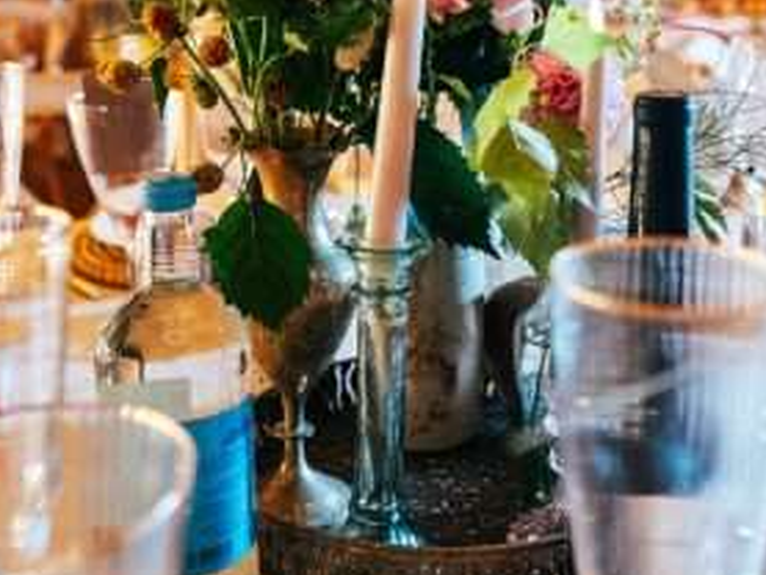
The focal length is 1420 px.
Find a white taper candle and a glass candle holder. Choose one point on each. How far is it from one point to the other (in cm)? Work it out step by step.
White taper candle: pixel (402, 64), depth ≈ 70.6 cm
Glass candle holder: pixel (383, 393), depth ≈ 75.5 cm
Difference in the image plane ≈ 17.4 cm
Depth difference = 75.5 − 70.6 = 4.9 cm
Straight-line distance = √(difference in the image plane² + depth difference²) = √(17.4² + 4.9²) = 18.1 cm
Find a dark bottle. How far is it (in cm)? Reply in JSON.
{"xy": [645, 219], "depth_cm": 70.8}
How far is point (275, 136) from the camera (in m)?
0.810
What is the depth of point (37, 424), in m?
0.543
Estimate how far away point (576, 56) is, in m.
0.785
